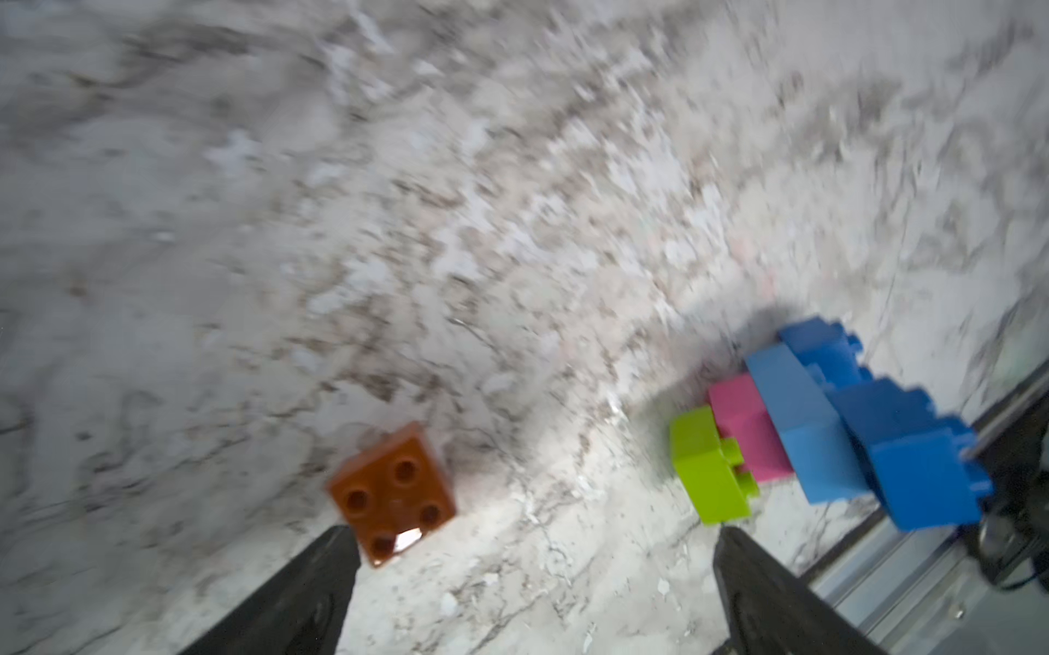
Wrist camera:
I'm curious how wide the lime green brick at <708, 458> is. (Unit: inches) Answer: Around 1.0 in across.
Estimate depth: the orange square brick at <391, 492>. (Unit: inches) Answer: Roughly 4.7 in.
Which is closer to the camera if you compare the blue brick at <806, 421> and the pink brick at <741, 415>? Answer: It's the blue brick.
